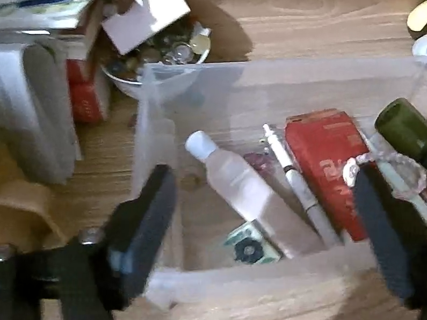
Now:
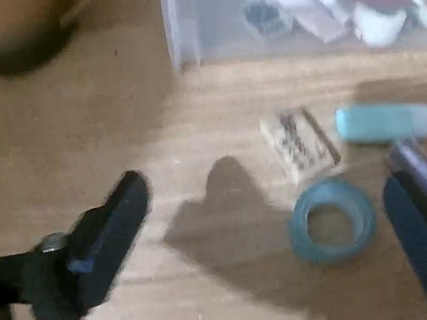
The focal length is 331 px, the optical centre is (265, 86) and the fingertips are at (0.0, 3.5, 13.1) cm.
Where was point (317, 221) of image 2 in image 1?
out of view
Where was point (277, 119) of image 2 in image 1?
out of view
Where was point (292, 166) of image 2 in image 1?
out of view
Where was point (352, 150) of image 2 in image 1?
out of view
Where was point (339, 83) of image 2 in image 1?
[325, 317]
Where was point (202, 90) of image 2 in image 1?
out of view
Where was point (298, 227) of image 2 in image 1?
out of view
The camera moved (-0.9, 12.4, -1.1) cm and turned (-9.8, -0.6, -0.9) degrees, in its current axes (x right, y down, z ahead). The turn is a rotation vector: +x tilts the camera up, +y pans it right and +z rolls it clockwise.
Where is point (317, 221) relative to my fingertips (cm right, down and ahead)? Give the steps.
Same point in image 1: out of view, so can't triangulate
Depth ≈ 15.2 cm
Right of the camera ≈ 2.5 cm
Down from the camera ≈ 6.6 cm
From the fingertips = (right, down, depth) − fingertips = (2.5, 6.6, 15.2) − (0.0, 3.5, 13.1) = (2.5, 3.1, 2.1) cm
Would closing now pinch that exact spot? no
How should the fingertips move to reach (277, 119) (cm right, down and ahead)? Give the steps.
Same point in image 1: out of view, so can't triangulate
Depth ≈ 17.8 cm
Right of the camera = (x − centre x) × depth / focal length = (277 − 265) × 17.8 / 331 = 0.6 cm
Down from the camera = (y − centre y) × depth / focal length = (119 − 86) × 17.8 / 331 = 1.8 cm
From the fingertips = (right, down, depth) − fingertips = (0.6, 1.8, 17.8) − (0.0, 3.5, 13.1) = (0.6, -1.7, 4.7) cm
Would closing now pinch that exact spot? no
